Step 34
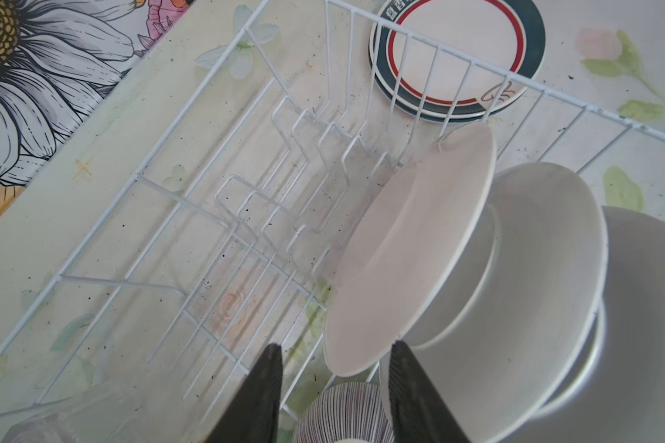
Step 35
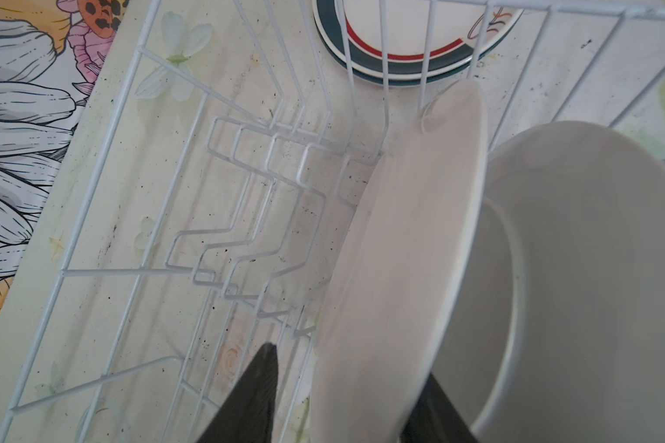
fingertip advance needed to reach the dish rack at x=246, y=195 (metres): 0.195
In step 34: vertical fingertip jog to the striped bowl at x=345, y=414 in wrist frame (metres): down: 0.135
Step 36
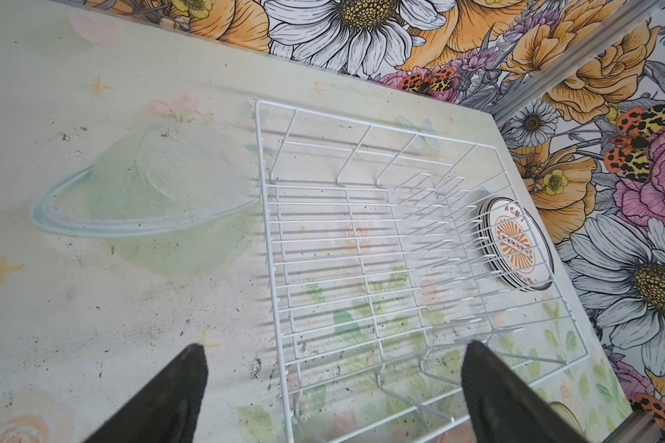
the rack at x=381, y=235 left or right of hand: right
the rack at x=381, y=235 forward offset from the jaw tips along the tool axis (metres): 0.311
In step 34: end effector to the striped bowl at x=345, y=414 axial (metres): 0.059
